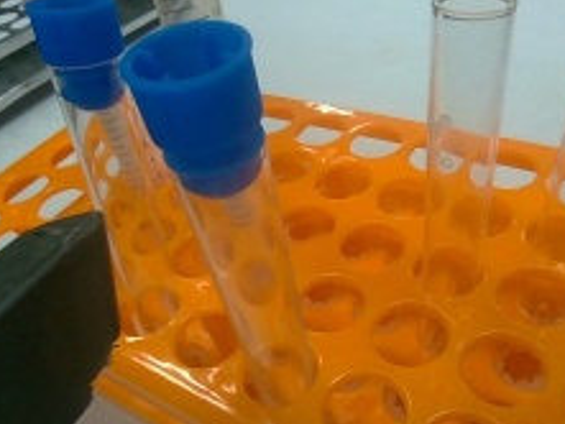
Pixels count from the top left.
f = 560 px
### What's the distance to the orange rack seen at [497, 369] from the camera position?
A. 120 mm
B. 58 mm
A

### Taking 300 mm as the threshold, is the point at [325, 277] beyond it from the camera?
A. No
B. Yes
A

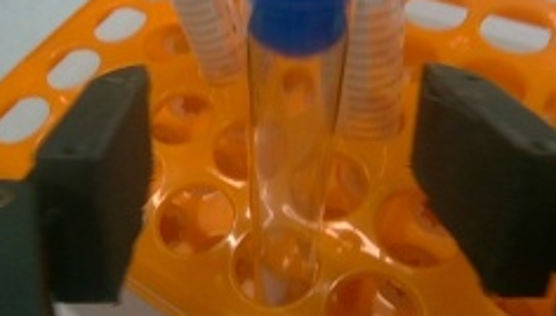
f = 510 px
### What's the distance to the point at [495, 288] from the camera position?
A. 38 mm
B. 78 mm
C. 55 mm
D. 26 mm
B

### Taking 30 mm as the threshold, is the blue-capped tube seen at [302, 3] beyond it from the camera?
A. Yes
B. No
A

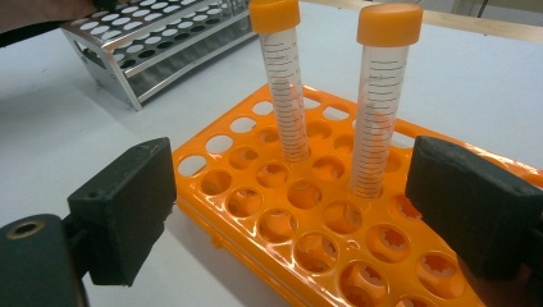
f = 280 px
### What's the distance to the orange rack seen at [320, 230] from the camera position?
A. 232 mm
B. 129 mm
B

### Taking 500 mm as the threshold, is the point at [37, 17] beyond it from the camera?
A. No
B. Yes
A

